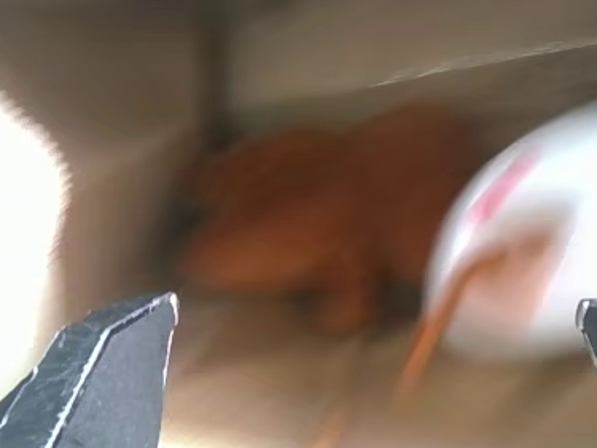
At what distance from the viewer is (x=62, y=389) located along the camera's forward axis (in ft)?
0.221

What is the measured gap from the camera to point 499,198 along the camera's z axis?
5.89 inches

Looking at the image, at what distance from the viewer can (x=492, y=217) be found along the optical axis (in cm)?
15.0

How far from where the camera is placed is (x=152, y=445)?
88 mm

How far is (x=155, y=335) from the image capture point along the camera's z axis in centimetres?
9.4

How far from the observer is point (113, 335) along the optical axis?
0.257ft

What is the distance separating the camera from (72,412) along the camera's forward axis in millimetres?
65

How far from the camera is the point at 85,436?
0.218 ft
